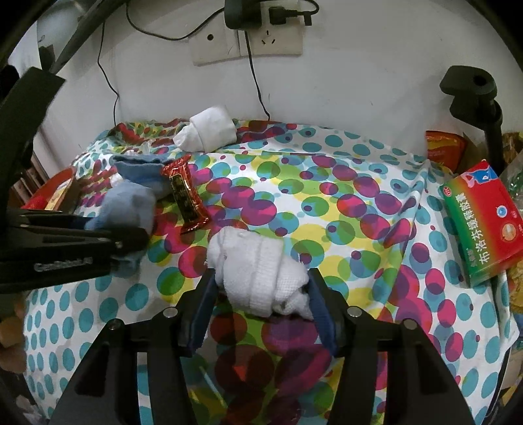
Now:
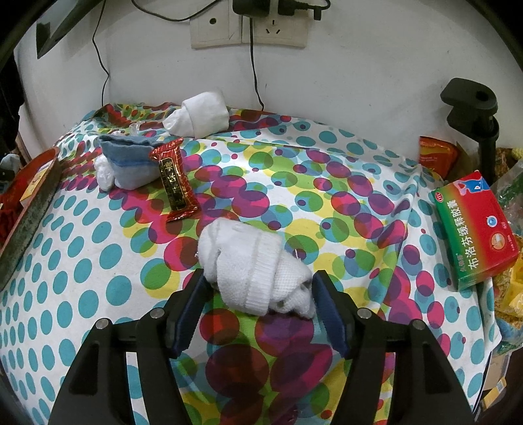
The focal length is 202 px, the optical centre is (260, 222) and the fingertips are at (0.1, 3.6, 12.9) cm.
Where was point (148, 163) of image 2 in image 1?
[161, 180]
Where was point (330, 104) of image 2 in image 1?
[333, 108]
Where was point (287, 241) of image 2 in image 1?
[293, 247]
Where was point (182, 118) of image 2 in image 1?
[190, 134]
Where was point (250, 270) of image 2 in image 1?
[253, 273]
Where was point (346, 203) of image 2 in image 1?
[352, 206]
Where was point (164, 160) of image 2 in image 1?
[174, 176]
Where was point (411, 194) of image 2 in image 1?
[418, 191]
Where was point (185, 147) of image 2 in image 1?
[196, 162]
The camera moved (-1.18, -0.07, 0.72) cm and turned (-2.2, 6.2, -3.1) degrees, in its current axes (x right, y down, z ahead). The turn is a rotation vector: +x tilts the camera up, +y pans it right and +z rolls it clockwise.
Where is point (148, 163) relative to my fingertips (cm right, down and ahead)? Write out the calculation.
Match in image 1: (161, 180)
Lens distortion: too large to triangulate
Depth ≈ 15.2 cm
Right of the camera ≈ -9.8 cm
Down from the camera ≈ -5.1 cm
From the fingertips = (right, down, depth) - fingertips = (-9.8, -5.1, 15.2) - (0.1, 3.6, 12.9) = (-9.9, -8.7, 2.3) cm
Between the fingers? no
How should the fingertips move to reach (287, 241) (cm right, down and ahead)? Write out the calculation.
Match in image 1: (293, 247)
Lens distortion: small
Corrected for the turn = (293, 247) rotated by (2.2, -6.2, 3.1) degrees = (270, 240)
Disparity in x = 270 - 287 = -17 px
Pixels from centre = 270 - 260 = 10 px
Depth = (focal length × move right - pixels from centre × move ahead) / disparity = (202 × (-1.18) - 10 × 0.72) / (-17) = (-238.36 - 7.2) / (-17) = -245.56 / (-17) = 14.4 cm
Right of the camera = (x - centre x) × depth / focal length = (287 - 260) × 14.4 / 202 = 1.9 cm
Down from the camera = (y - centre y) × depth / focal length = (241 - 222) × 14.4 / 202 = 1.4 cm
From the fingertips = (right, down, depth) - fingertips = (1.9, 1.4, 14.4) - (0.1, 3.6, 12.9) = (1.8, -2.2, 1.5) cm
Between the fingers? no
